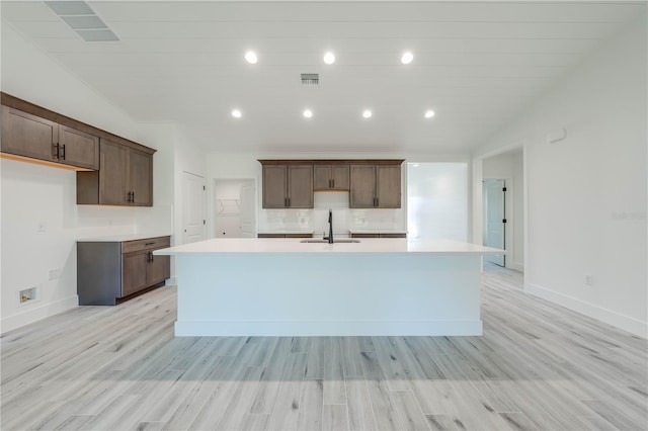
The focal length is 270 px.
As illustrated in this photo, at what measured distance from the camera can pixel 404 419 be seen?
154cm

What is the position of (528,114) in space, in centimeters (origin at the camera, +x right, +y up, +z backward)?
(311, 154, -409)

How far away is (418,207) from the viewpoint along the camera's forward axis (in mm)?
7164

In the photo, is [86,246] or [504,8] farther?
[86,246]

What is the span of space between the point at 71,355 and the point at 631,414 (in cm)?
400

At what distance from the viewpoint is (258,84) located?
3658 mm

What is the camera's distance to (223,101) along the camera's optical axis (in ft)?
13.2

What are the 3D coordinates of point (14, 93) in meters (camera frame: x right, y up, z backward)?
(-3.26, 1.29, -2.83)

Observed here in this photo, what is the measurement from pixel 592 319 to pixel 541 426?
95.2 inches

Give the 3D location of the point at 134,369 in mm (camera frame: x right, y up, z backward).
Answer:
(-1447, -1177, -2043)

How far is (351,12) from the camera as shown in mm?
2689

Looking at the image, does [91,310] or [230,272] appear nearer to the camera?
[230,272]

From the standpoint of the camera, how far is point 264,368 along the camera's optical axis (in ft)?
6.76

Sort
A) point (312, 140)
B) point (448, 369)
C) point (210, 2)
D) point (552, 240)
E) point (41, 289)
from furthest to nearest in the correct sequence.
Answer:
point (312, 140) → point (552, 240) → point (41, 289) → point (210, 2) → point (448, 369)

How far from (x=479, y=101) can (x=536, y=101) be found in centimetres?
80

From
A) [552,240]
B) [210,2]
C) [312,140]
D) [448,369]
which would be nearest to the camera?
[448,369]

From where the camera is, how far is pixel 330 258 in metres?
2.63

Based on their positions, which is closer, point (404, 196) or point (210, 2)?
point (210, 2)

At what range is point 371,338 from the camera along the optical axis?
8.40ft

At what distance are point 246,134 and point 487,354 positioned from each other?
4.75 metres

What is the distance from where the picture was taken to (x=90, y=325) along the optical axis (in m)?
2.88

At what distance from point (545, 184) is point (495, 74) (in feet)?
5.55

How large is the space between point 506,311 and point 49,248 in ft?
18.1
